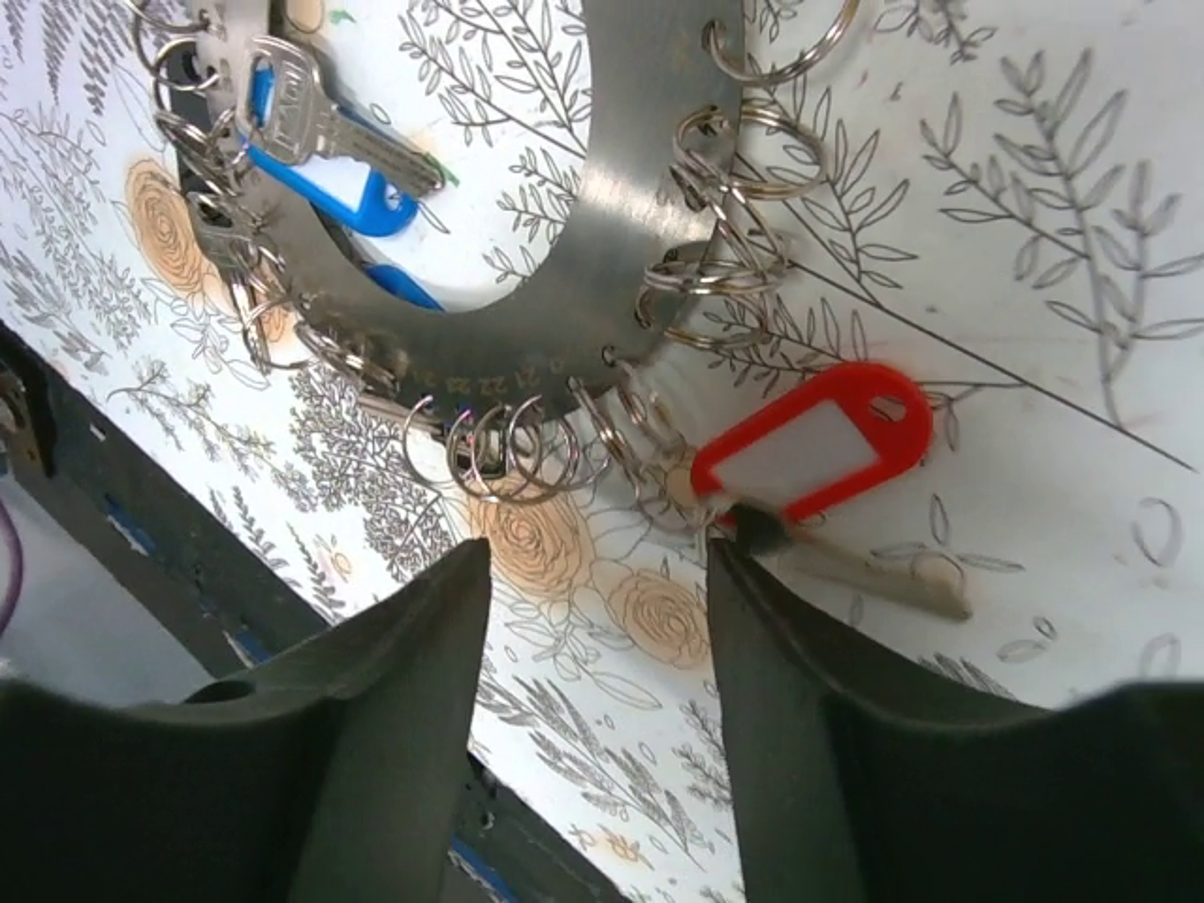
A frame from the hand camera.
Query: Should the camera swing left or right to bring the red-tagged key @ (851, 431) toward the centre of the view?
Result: right
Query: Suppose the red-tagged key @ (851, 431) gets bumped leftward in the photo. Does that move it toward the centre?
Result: yes
